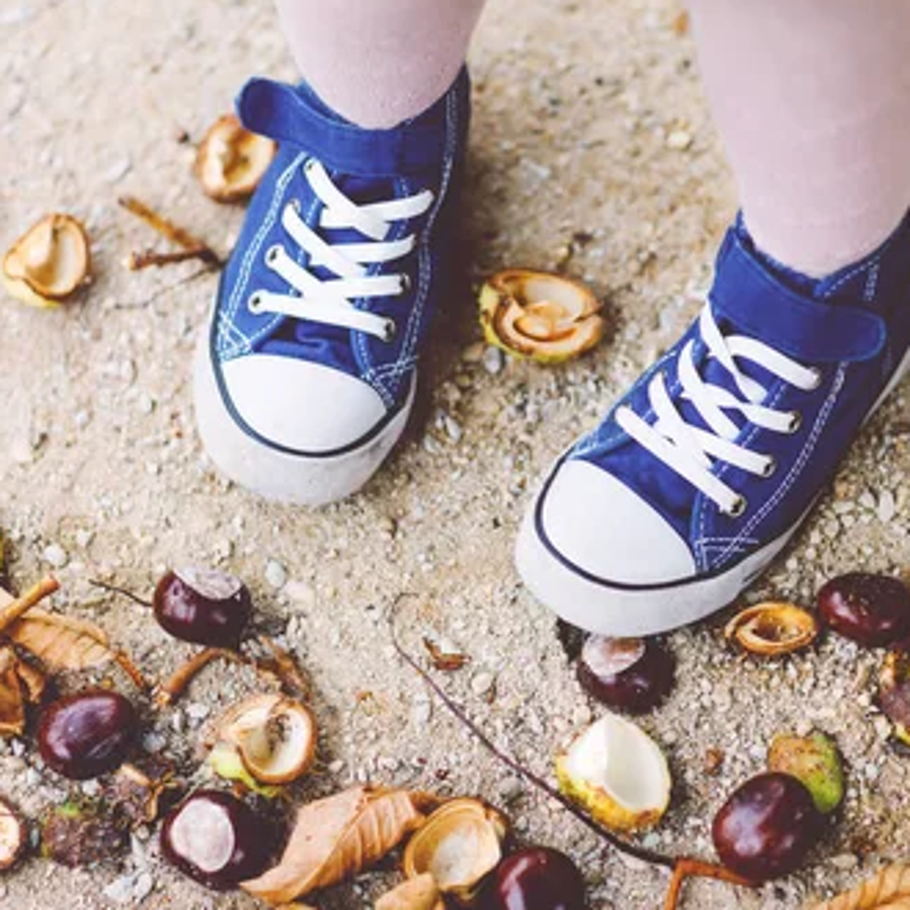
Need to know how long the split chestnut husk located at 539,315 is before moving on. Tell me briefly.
around 43 millimeters
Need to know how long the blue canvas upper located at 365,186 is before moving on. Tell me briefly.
around 135 millimeters
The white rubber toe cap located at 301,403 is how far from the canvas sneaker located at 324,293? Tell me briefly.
~37 millimeters
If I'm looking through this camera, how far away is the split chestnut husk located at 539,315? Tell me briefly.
Estimated at 777 millimeters.
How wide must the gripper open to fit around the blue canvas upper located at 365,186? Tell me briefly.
About 62 millimeters, judging by the image.
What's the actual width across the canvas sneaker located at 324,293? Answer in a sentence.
I'd estimate 68 millimeters.
